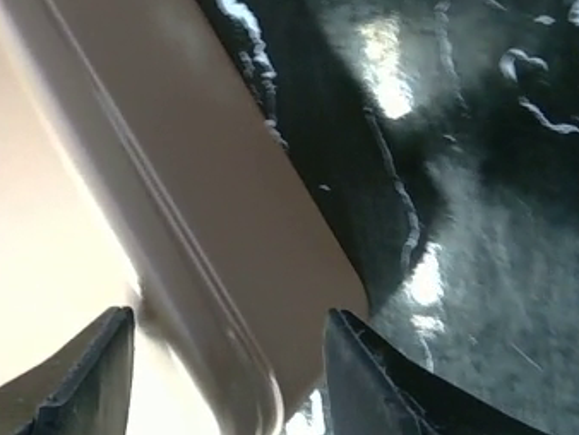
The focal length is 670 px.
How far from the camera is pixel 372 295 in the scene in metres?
0.20

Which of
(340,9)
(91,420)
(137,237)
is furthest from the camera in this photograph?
(340,9)

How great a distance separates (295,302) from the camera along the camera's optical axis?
6.95 inches

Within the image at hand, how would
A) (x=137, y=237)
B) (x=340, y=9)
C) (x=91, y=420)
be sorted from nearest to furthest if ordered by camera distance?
(x=91, y=420) → (x=137, y=237) → (x=340, y=9)

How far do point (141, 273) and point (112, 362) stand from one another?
1.37 inches

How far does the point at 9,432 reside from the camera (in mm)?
75

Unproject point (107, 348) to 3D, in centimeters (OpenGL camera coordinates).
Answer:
(-3.2, -2.3, -11.4)

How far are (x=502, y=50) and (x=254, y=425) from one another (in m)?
0.10

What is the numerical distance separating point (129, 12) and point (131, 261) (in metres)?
0.07

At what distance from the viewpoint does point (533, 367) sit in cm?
18.5

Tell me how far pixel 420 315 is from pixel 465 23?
82 millimetres

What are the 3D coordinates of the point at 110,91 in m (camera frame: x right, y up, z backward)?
(-0.042, 0.029, -0.155)

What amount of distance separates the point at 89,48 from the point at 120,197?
0.122 feet

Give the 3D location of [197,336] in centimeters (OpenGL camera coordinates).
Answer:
(-2.1, -2.7, -15.0)

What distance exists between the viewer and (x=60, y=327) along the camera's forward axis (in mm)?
171

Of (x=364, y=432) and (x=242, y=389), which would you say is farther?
(x=242, y=389)

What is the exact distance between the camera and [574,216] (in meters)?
0.17

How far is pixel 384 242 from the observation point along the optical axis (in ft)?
0.64

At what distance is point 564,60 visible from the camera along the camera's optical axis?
0.505 ft

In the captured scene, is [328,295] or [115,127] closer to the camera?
[115,127]

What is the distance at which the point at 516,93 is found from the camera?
0.16 meters

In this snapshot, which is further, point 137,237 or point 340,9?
point 340,9

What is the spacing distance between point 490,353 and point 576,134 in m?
0.07
